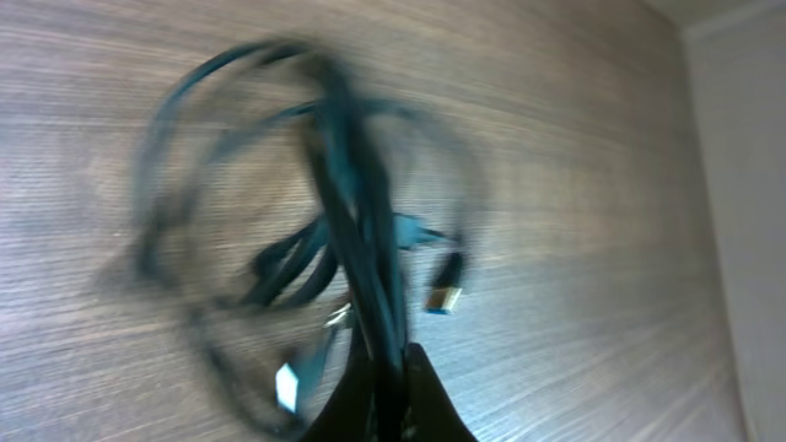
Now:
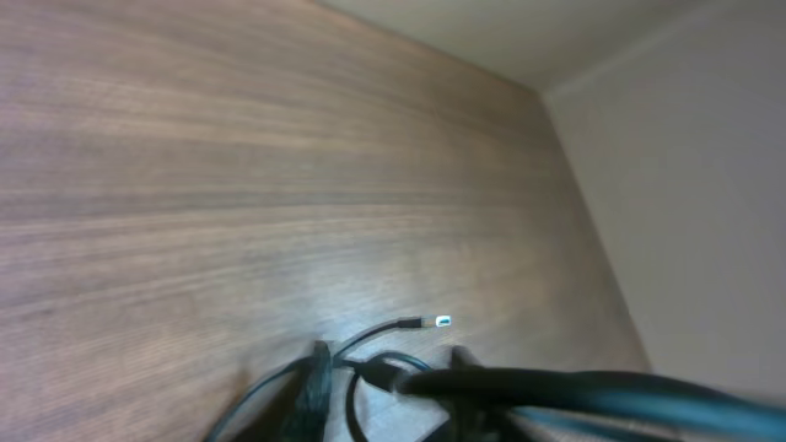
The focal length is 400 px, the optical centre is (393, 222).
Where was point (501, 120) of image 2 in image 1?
[632, 50]
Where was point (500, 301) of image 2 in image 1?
[590, 232]
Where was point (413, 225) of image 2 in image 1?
[520, 136]
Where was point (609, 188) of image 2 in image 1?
[741, 147]
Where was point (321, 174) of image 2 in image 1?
[443, 67]
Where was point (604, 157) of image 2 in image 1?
[745, 111]
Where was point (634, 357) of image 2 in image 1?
[717, 329]
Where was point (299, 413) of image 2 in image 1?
on the gripper
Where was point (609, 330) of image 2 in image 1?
[697, 295]
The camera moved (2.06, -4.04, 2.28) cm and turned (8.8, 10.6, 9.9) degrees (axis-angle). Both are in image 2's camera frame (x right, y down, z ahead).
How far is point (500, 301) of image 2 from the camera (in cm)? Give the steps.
Same point in image 1: (590, 232)
Lens distortion: small
Without the rotation = (590, 232) rotated by (-8.8, -10.6, -9.9) degrees = (510, 265)
Shift in y = 265 - 301 = -36 px
Pixels from centre = 265 - 222 = 43 px
Depth = (focal length · move down - pixels from centre · move ahead) / shift = (400 · (-4.04) - 43 · 2.28) / (-36) = (-1616 - 98.04) / (-36) = -1714.04 / (-36) = 47.6 cm
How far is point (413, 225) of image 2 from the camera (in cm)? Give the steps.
Same point in image 1: (520, 136)
Lens distortion: small
Without the rotation = (520, 136) rotated by (-8.8, -10.6, -9.9) degrees = (430, 187)
Shift in y = 187 - 225 = -38 px
Pixels from centre = 187 - 222 = -35 px
Depth = (focal length · move down - pixels from centre · move ahead) / shift = (400 · (-4.04) - (-35) · 2.28) / (-38) = (-1616 - (-79.8)) / (-38) = -1536.2 / (-38) = 40.4 cm
